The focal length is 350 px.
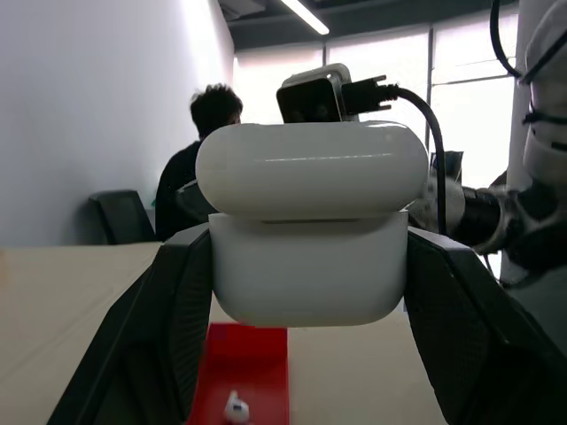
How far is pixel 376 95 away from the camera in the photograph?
21.6 centimetres

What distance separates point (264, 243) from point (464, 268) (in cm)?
4.4

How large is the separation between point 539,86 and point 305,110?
0.200m

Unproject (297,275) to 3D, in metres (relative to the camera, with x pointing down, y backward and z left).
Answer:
(0.015, -0.085, -0.003)

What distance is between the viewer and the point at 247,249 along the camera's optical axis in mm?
86

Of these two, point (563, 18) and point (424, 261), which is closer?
point (424, 261)

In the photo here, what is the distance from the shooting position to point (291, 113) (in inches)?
9.19

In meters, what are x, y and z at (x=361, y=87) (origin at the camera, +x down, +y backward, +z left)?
(-0.080, -0.219, -0.049)

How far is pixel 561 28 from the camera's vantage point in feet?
0.813

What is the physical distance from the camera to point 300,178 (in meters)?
0.075

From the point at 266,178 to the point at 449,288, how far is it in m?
0.043

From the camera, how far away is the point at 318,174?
0.246ft

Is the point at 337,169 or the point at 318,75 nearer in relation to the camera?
the point at 337,169

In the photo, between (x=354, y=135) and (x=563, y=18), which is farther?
(x=563, y=18)

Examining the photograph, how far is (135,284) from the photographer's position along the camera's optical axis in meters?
0.069

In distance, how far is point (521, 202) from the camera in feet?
1.064

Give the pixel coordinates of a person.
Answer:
[177, 181]

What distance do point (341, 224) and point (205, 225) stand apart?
37mm
